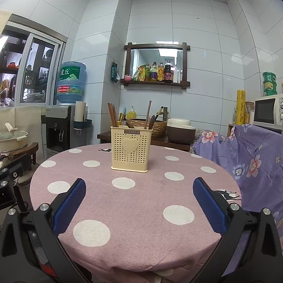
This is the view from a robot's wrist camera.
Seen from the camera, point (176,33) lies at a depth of 1.21 m.
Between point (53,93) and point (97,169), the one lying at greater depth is point (53,93).
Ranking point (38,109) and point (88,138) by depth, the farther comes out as point (88,138).
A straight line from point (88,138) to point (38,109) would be 0.59 m long.
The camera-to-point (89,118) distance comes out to 1.23 m.
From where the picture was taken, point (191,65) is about 1.27 m away.
